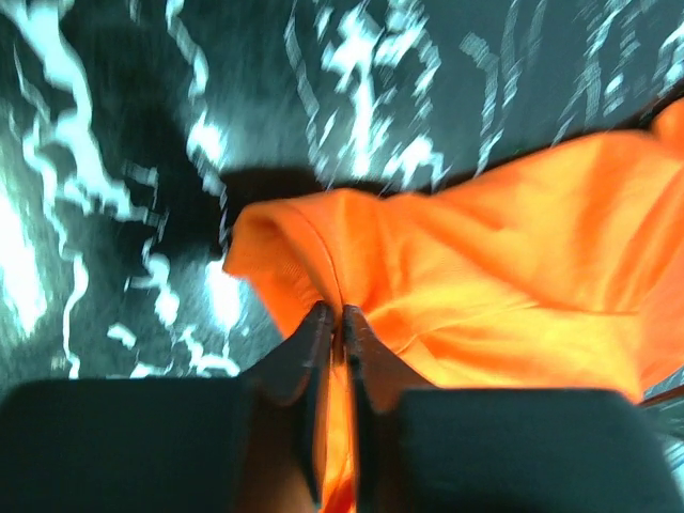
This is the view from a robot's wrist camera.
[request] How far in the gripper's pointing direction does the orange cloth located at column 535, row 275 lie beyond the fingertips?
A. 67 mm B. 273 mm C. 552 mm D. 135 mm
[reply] A
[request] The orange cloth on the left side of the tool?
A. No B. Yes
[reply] A
